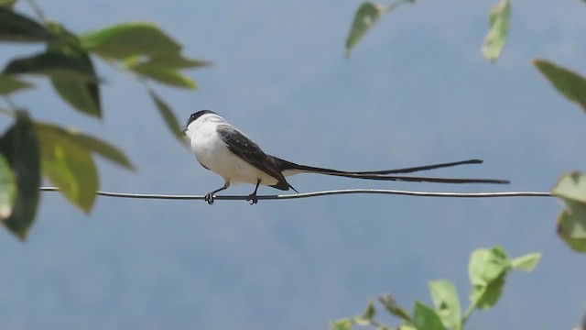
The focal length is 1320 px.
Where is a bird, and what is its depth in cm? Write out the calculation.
Location: (274, 170)
Opposite edges: (191, 148), (507, 181)
Span in the image = sqrt((507 - 191)^2 + (181 - 148)^2) = 318 px
Real span: about 35.0 cm
Depth = focal length * real span / span in the image = 1320 * 35.0 / 318 = 145.3 cm
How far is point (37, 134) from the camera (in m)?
0.615
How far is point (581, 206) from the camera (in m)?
0.605
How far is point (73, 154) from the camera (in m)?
0.623
